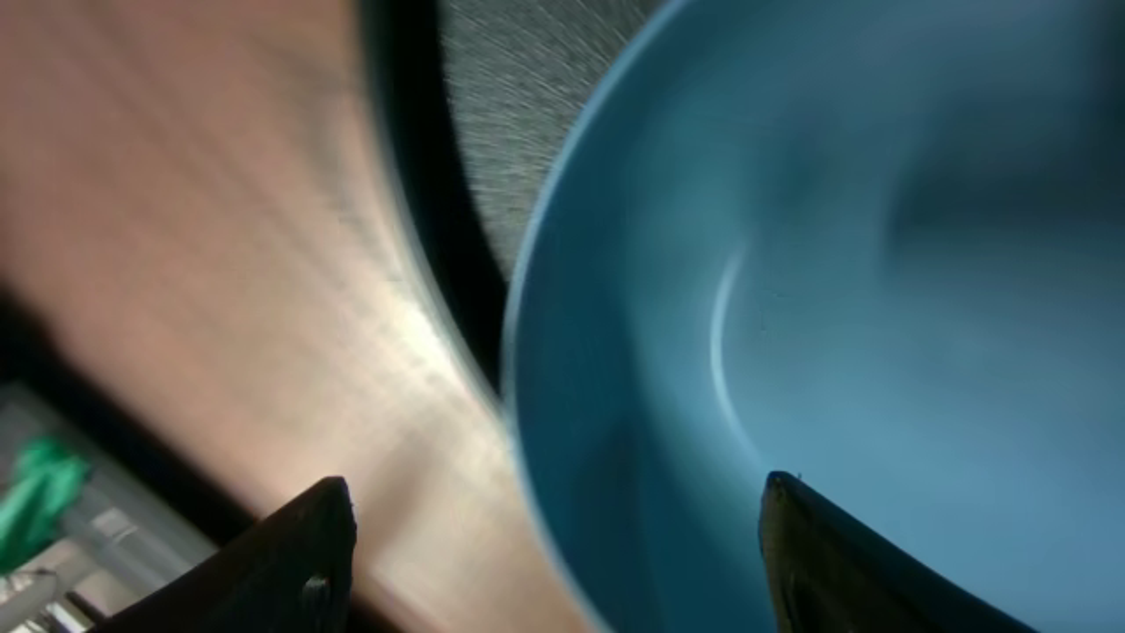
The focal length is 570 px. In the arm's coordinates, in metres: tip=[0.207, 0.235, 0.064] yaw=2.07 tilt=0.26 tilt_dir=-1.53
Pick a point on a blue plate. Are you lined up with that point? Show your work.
Blue plate: at (818, 305)
Where the gripper would land: (611, 377)
Offset right in the picture ≈ 0.049 m
Offset up in the picture ≈ 0.021 m
Picture right, in the arm's axes = (cos(yaw), sin(yaw)) = (cos(2.07), sin(2.07)) = (-0.479, 0.878)
Picture up, in the arm's axes = (-sin(yaw), cos(yaw)) = (-0.878, -0.479)
Move = offset right × picture right + offset up × picture up = 0.049 × (-0.479, 0.878) + 0.021 × (-0.878, -0.479) = (-0.042, 0.033) m
Target = tip + move = (0.207, 0.235) + (-0.042, 0.033) = (0.165, 0.268) m
Distance to move = √((-0.042)² + 0.033²) = 0.053 m
Lined up (within 0.02 m)? 0.053 ≥ 0.02, so no
